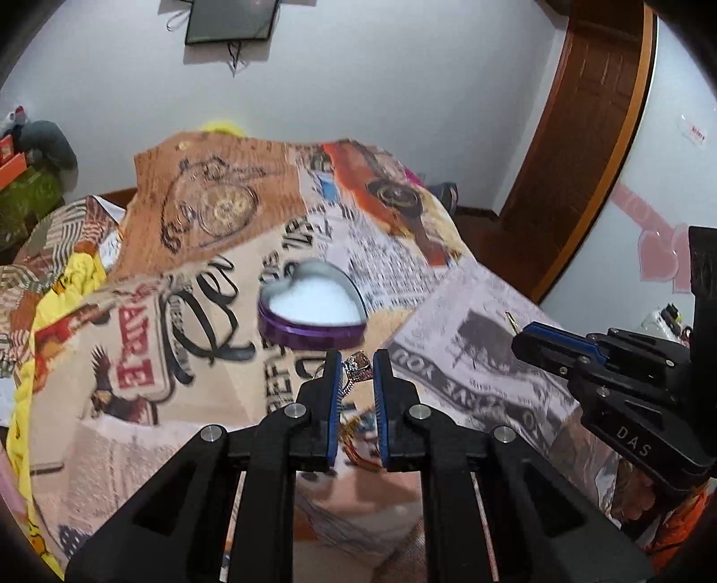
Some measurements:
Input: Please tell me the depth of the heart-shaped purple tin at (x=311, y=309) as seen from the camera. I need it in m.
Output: I'd estimate 0.253 m.
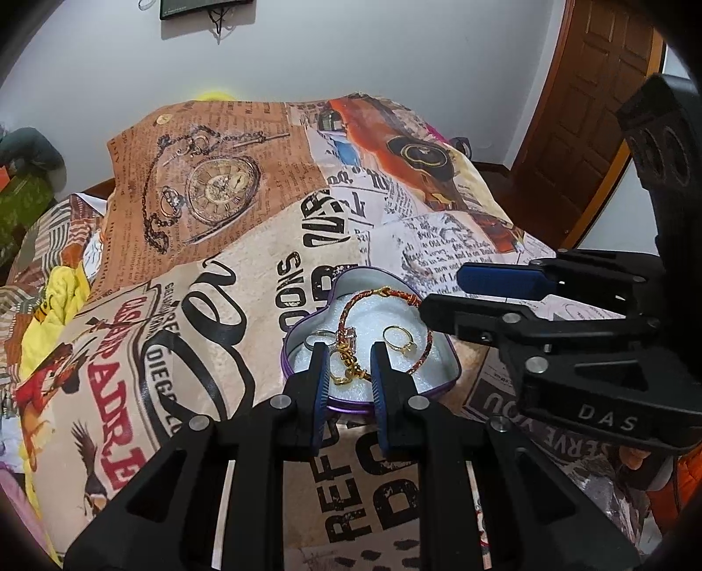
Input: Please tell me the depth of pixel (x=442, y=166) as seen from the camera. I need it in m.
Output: I'd estimate 0.536 m.
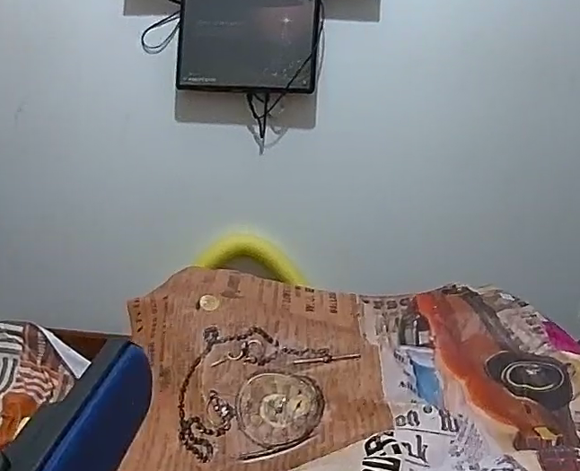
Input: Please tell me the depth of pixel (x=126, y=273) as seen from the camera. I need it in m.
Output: I'd estimate 1.710 m.
